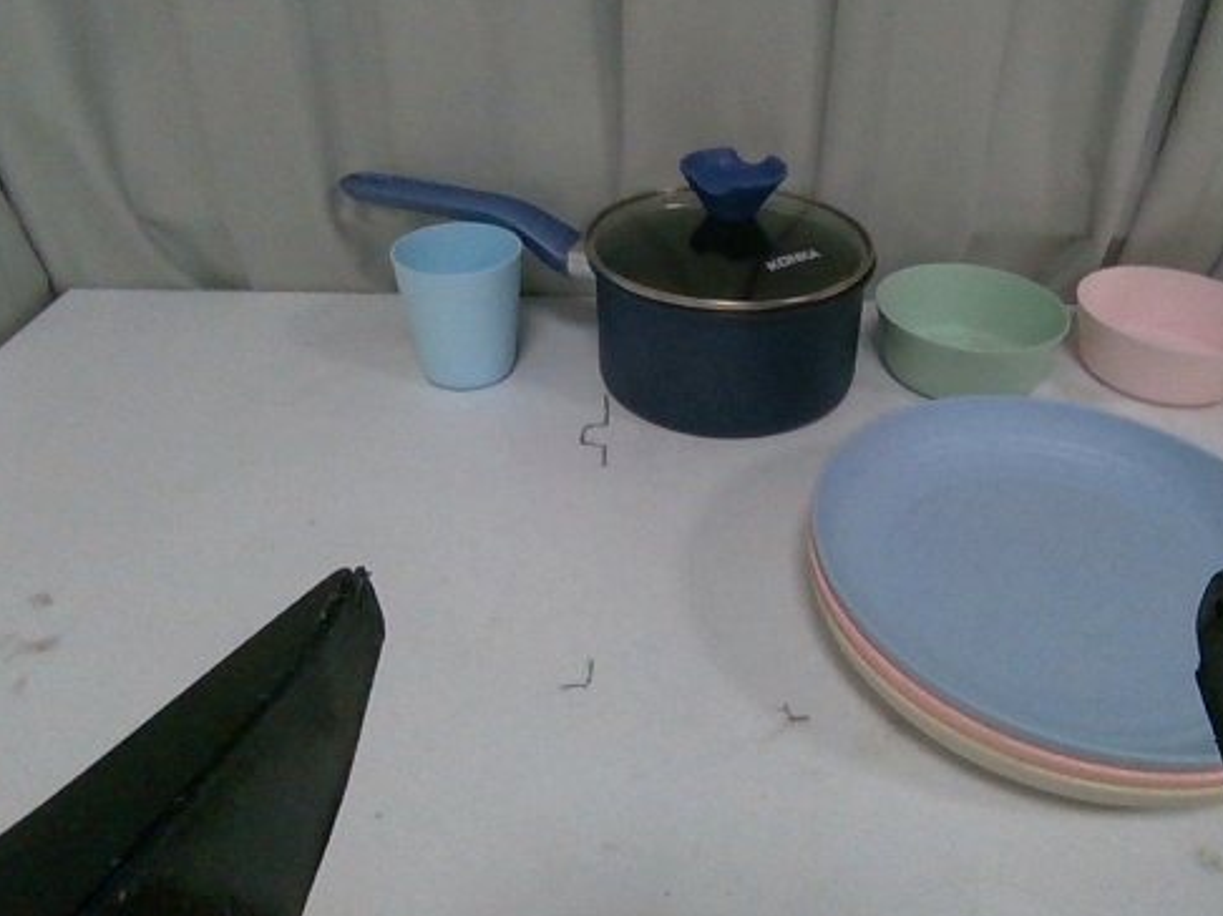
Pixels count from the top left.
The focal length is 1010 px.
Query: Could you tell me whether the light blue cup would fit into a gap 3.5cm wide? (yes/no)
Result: no
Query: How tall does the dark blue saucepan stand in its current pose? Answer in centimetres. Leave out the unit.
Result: 13.4
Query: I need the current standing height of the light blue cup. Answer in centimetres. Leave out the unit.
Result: 8.3
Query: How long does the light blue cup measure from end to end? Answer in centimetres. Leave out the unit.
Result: 10.1
